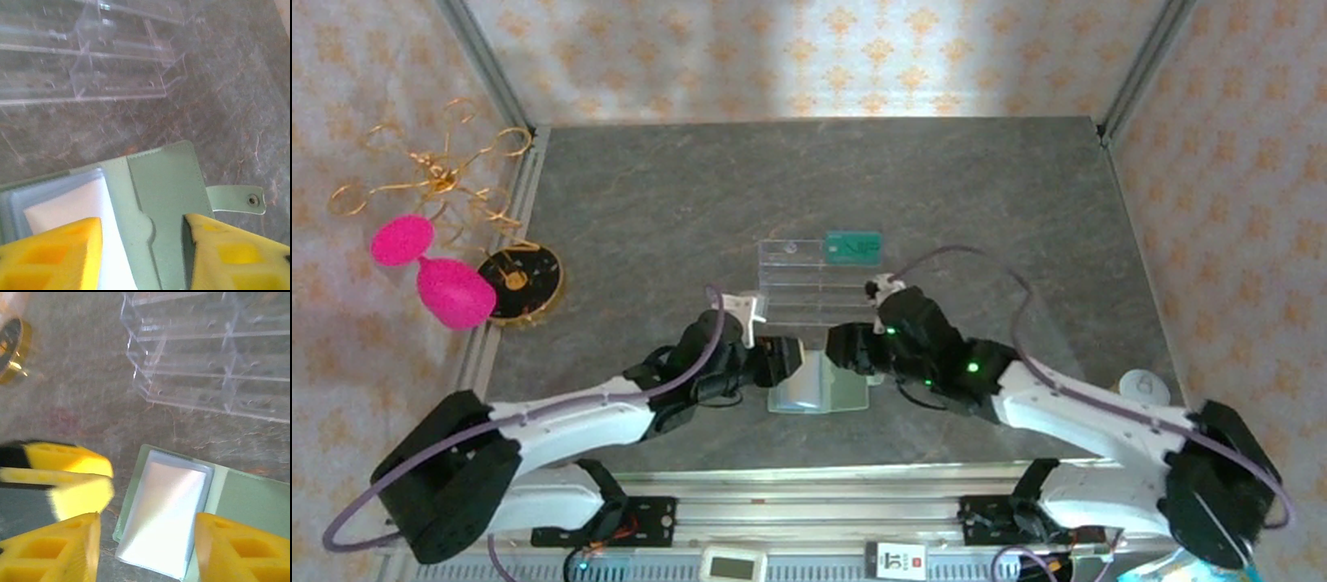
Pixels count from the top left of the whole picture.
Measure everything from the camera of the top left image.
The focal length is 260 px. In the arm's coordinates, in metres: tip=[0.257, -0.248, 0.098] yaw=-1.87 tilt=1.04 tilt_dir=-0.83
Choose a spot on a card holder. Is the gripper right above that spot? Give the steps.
Card holder: at (161, 191)
Going straight down, the gripper lands at: (51, 232)
Error right in the image ≈ 0.080 m
Error up in the image ≈ 0.031 m
Image right, in the arm's axes = (cos(yaw), sin(yaw)) = (cos(-1.87), sin(-1.87)) = (-0.295, -0.956)
Image up, in the arm's axes = (-sin(yaw), cos(yaw)) = (0.956, -0.295)
Move = error right * image right + error up * image up = 0.080 * (-0.295, -0.956) + 0.031 * (0.956, -0.295) = (0.006, -0.086) m
Goal = tip + move = (0.257, -0.248) + (0.006, -0.086) = (0.263, -0.334) m
Distance to move = sqrt(0.006^2 + (-0.086)^2) = 0.086 m
Lined up (within 0.02 m)? 0.086 >= 0.02, so no
